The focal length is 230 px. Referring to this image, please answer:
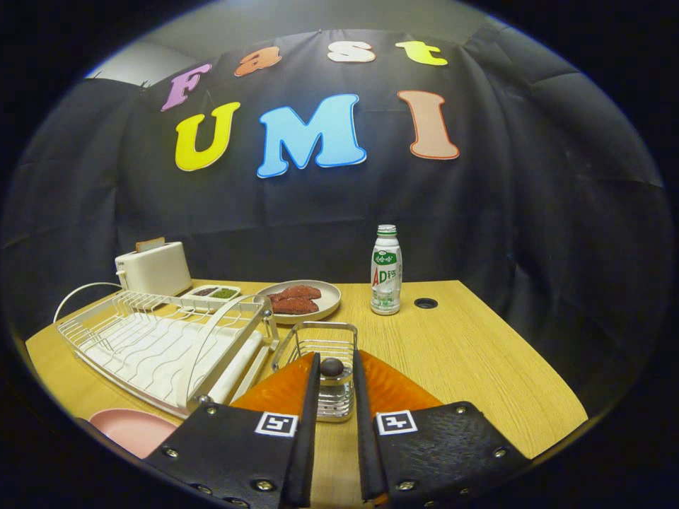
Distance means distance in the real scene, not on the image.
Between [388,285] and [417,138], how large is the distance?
0.51m

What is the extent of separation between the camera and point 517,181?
0.54 m

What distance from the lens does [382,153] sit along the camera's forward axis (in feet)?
1.98

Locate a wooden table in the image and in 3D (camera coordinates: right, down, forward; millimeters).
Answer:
(459, 346), at (196, 170, 312)

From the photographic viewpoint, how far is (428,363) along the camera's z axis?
0.28m

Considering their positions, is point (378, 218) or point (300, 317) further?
point (378, 218)

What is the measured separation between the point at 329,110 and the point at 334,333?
719 millimetres

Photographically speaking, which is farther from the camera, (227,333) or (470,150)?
(470,150)

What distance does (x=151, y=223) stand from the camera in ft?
2.40

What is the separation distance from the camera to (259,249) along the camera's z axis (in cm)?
71.1

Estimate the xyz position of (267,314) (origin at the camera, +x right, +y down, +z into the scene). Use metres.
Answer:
(-0.110, 0.106, 0.333)

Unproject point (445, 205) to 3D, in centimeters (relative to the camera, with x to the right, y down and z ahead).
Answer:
(31.2, -16.8, 61.8)

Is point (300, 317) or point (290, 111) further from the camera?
point (290, 111)

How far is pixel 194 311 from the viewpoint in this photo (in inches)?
17.82

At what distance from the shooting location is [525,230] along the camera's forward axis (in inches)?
21.85

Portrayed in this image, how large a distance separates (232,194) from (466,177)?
2.453 ft

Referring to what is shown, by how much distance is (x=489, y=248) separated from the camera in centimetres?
62.9

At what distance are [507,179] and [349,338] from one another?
0.72 meters
